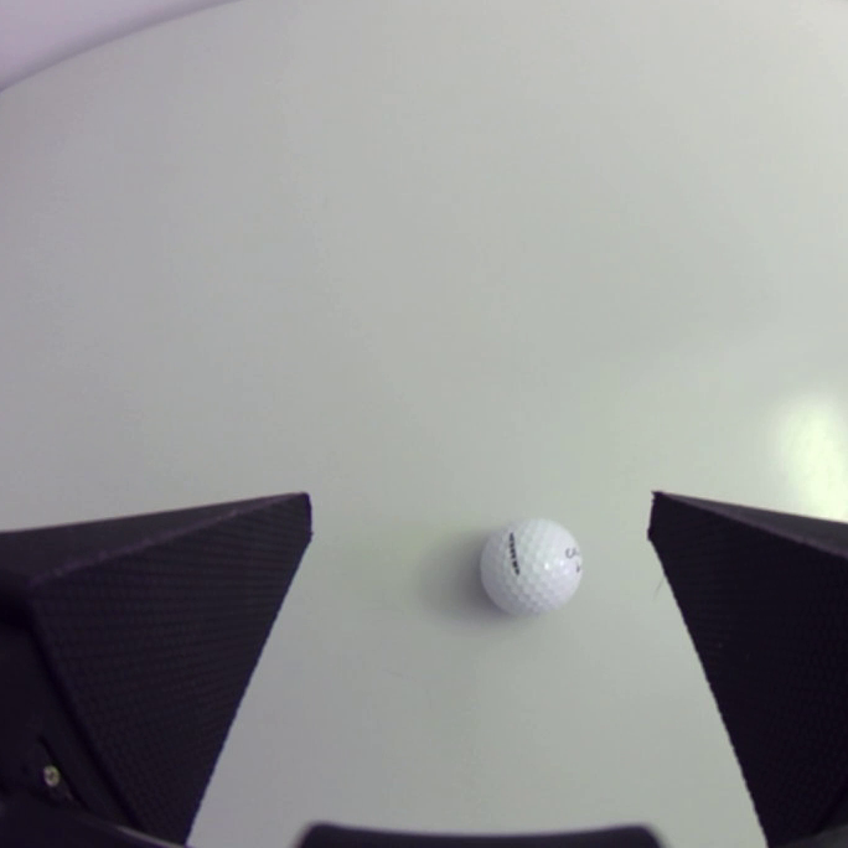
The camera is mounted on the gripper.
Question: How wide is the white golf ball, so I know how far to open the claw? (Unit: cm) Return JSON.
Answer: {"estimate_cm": 4.1}

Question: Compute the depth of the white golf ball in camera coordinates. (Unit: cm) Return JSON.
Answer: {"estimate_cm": 21.4}

